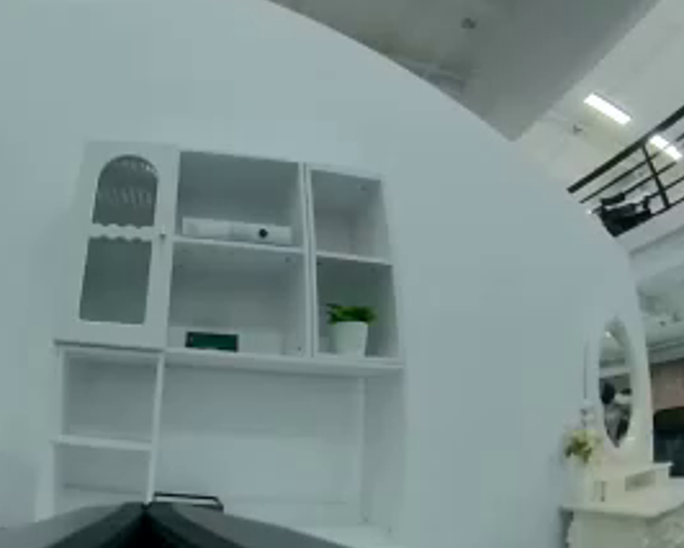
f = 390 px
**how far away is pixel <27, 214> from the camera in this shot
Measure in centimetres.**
106.4 cm, roughly.

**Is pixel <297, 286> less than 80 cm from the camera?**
no

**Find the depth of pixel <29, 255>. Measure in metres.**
Close to 1.018 m.

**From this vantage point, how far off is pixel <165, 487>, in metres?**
0.970 m from the camera.

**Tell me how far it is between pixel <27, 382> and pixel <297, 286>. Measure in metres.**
0.907 m or so.

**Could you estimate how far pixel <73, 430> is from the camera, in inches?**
35.3 in, roughly.

